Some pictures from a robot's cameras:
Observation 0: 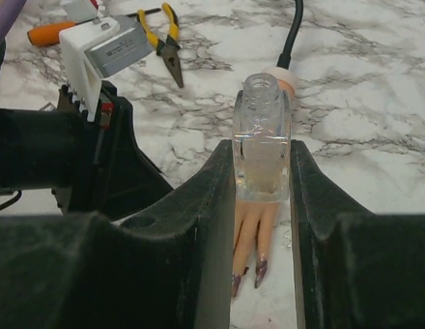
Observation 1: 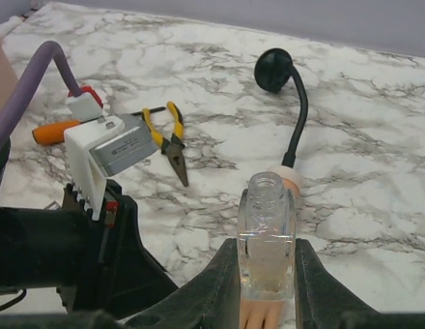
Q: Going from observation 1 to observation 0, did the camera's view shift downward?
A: yes
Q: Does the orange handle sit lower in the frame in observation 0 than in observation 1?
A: no
